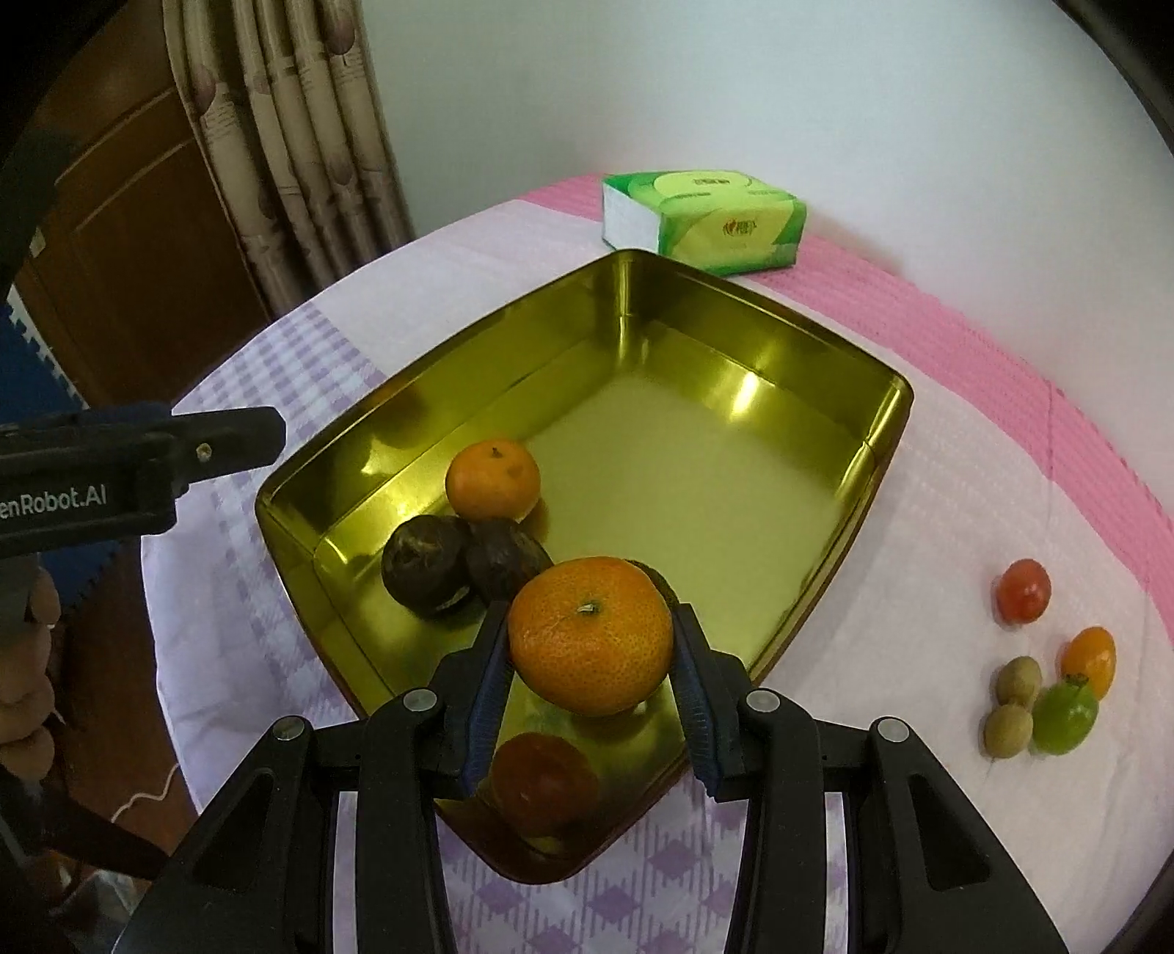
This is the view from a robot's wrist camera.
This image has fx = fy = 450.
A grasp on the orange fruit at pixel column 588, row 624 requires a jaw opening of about 38 mm.
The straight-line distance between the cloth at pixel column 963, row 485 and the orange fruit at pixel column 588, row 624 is 228 mm.
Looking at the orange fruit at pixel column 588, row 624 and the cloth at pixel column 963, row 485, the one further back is the cloth.
